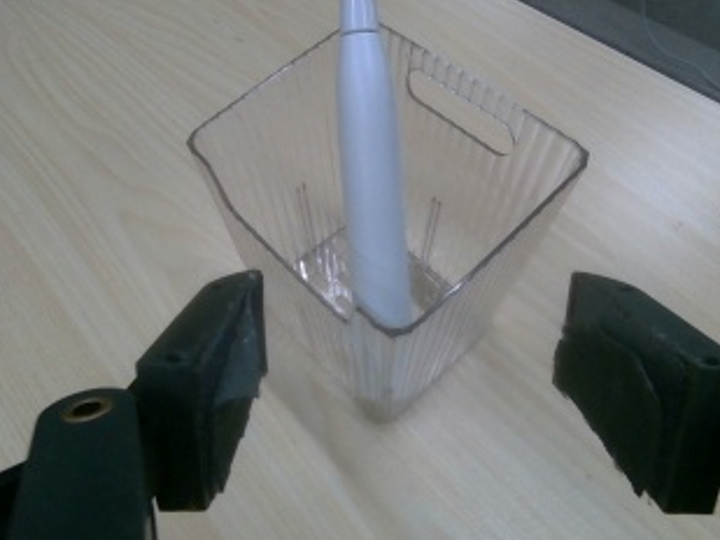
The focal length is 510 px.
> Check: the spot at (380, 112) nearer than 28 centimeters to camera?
Yes
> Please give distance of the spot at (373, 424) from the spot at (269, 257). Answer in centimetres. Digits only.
9.8
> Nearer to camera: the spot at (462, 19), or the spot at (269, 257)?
spot at (269, 257)
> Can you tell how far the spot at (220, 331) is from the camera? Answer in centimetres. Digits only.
7.8
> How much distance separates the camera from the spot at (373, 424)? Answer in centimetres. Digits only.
23.0
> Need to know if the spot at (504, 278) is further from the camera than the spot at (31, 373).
No
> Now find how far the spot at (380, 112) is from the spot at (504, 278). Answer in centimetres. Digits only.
7.4
